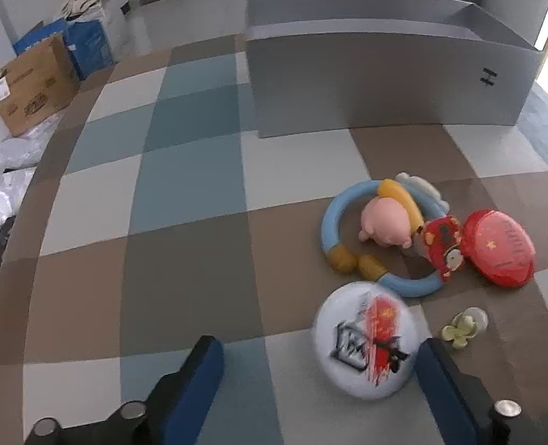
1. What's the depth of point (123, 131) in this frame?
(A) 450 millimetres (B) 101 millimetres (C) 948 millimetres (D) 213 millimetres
D
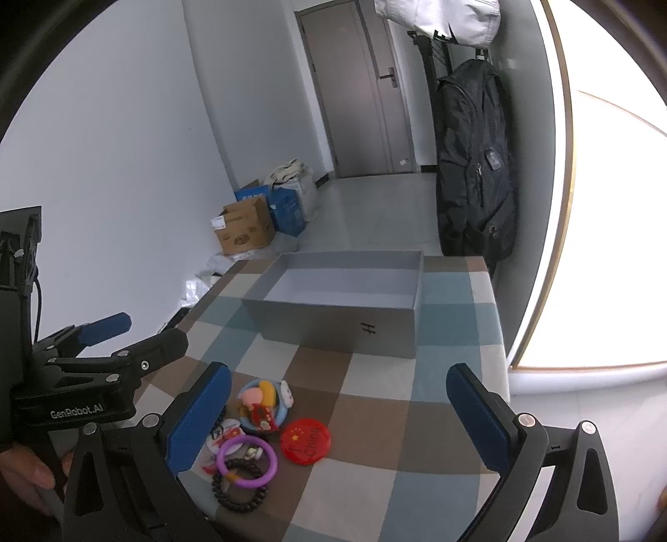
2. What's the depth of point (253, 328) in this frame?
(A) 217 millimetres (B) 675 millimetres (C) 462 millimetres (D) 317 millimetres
D
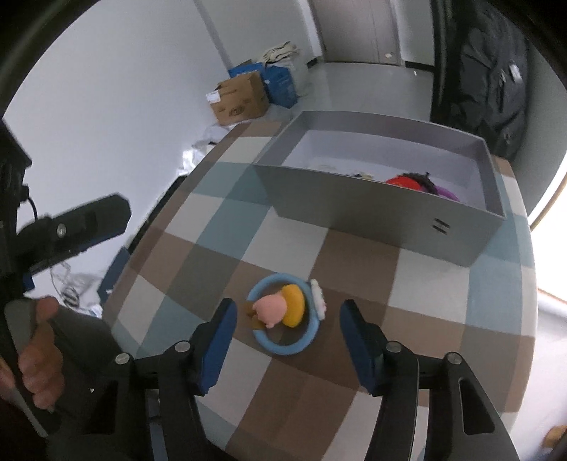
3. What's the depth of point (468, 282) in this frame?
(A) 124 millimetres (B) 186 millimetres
A
